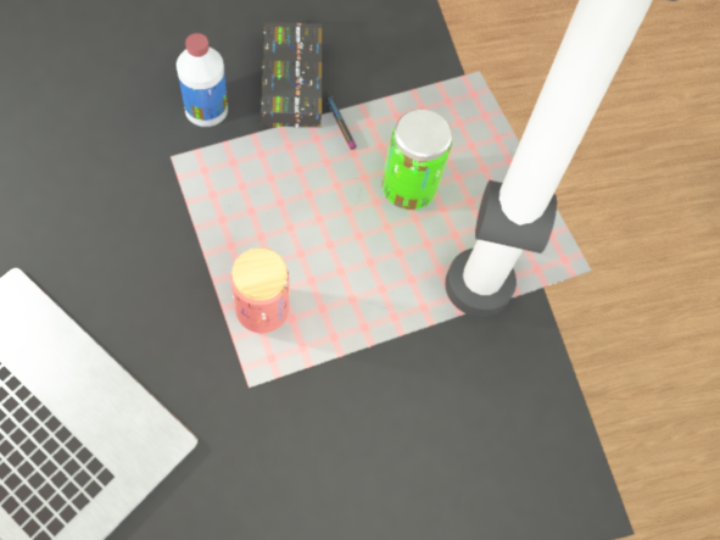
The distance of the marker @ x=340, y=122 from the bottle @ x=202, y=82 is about 0.22 m.
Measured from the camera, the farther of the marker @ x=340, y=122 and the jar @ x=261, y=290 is the marker.
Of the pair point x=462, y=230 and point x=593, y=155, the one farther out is point x=593, y=155.
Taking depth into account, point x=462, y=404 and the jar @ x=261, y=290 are 0.30 m apart.
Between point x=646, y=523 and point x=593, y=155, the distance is 1.00 m.
